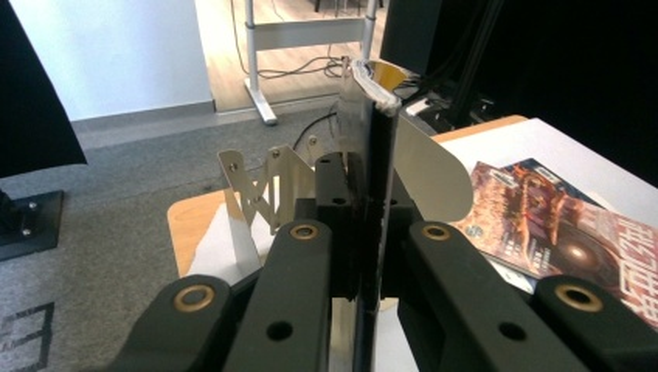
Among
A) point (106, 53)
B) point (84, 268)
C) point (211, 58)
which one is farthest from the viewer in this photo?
point (211, 58)

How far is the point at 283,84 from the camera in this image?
7.075ft

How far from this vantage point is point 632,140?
4.169 ft

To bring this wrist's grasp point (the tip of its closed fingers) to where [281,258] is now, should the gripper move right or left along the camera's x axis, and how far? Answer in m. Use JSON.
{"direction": "left", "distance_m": 0.020}

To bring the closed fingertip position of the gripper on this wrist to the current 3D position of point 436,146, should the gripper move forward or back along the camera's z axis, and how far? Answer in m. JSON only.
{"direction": "forward", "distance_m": 0.231}

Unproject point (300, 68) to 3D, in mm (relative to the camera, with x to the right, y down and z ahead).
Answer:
(-187, -814, 2351)

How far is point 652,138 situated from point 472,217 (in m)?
1.246

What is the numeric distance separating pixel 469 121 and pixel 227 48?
5.804 ft

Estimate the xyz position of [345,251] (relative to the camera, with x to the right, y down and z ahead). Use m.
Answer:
(0.005, 0.017, 0.084)

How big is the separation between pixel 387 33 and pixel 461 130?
1724mm

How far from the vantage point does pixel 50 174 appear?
1.396 metres

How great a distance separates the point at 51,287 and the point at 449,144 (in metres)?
1.226

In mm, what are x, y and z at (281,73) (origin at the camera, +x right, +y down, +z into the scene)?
(-307, -756, 2273)

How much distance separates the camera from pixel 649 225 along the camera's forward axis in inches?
18.76

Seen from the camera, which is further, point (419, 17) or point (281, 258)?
point (419, 17)

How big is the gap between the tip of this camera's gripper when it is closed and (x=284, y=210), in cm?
29.5

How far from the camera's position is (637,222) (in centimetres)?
48.0

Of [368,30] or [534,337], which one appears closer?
[534,337]

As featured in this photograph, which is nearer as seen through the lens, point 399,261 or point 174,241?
point 399,261

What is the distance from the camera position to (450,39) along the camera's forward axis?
1881mm

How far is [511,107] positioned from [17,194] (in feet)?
7.446

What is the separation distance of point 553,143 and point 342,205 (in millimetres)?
754

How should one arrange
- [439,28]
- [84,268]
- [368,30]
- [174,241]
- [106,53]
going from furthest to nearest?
[368,30] > [439,28] > [106,53] > [84,268] > [174,241]

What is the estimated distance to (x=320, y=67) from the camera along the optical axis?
239.5 cm

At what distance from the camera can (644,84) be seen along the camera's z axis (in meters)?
1.197

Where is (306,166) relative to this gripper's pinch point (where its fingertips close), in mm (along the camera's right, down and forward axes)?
(-30, -24, 211)

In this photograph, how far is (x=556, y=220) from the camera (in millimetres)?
470
